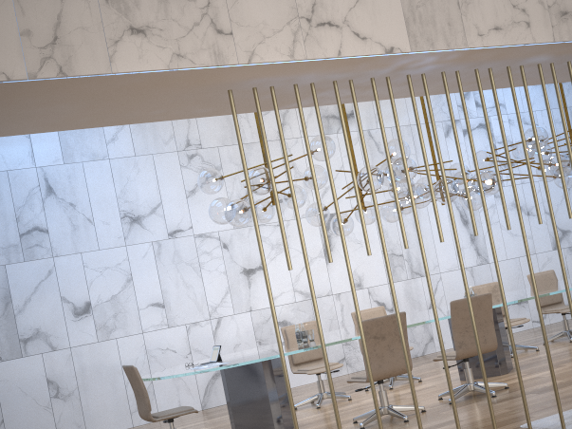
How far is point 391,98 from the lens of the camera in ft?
15.8

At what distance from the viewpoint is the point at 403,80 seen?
5218 mm

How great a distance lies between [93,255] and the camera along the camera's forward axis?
38.5 ft

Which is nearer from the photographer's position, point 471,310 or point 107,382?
point 471,310

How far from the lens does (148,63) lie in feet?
13.3

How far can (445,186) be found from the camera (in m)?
4.86

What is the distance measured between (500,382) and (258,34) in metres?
5.79

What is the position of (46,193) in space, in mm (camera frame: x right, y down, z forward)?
(-3268, -282, 11649)

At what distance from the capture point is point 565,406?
6784 mm

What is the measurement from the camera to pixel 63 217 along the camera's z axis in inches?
460

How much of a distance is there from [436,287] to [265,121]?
3.87 meters

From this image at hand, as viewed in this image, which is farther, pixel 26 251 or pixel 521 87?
pixel 521 87

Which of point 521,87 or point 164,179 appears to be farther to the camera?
point 521,87

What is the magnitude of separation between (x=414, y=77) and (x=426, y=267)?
123 centimetres

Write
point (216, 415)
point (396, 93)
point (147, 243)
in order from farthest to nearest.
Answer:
point (147, 243)
point (216, 415)
point (396, 93)

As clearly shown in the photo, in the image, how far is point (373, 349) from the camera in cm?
770

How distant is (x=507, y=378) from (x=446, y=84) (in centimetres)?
503

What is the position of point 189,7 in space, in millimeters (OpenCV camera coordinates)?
(-465, -998, 4166)

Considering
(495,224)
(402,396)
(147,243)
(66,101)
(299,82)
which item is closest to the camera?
(66,101)

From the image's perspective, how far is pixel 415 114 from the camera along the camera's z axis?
16.0 feet

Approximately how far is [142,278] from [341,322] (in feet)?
10.4

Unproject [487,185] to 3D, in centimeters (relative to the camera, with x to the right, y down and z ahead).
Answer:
(226, -32, 941)

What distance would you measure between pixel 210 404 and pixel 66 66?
8.77 metres
